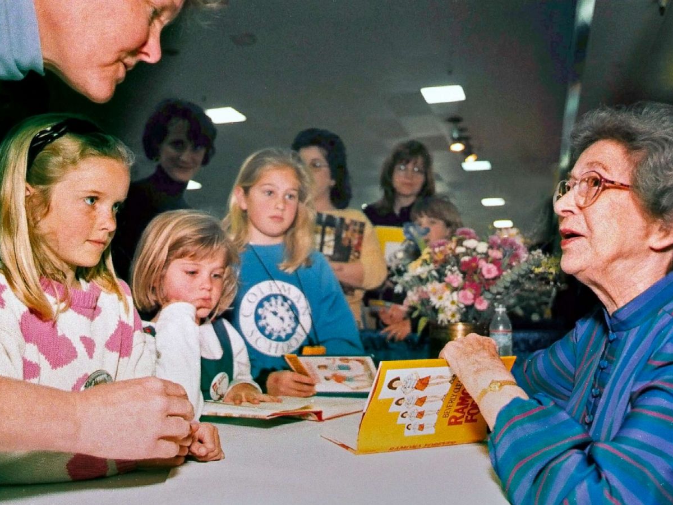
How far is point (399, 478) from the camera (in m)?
1.19

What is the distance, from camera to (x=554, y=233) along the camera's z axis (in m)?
2.37

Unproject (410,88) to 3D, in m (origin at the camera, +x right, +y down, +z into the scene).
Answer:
(0.29, -0.65, 2.40)

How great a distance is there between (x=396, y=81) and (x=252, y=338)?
3.72ft

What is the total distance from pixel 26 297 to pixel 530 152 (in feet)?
6.39

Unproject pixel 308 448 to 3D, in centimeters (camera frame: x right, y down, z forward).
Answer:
(-6, 45, 142)

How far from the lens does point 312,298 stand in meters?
2.24

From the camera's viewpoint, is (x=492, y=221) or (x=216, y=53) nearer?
(x=216, y=53)

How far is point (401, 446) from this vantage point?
138 centimetres

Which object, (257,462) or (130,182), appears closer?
(257,462)

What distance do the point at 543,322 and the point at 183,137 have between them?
153 cm

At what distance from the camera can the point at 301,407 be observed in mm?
1755

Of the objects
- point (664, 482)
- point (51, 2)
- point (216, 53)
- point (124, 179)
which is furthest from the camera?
point (216, 53)

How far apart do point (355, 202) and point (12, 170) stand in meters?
1.33

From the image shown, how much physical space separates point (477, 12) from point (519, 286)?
1087mm

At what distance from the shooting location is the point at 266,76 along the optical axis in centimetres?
217

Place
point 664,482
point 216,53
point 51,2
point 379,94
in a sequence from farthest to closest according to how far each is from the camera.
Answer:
1. point 379,94
2. point 216,53
3. point 51,2
4. point 664,482

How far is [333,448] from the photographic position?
1.42 metres

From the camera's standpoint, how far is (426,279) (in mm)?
2379

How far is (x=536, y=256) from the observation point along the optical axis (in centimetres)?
233

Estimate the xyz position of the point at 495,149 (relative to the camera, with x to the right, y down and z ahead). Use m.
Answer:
(0.65, -0.42, 2.48)

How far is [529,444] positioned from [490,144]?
1.69m

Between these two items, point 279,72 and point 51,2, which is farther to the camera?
point 279,72
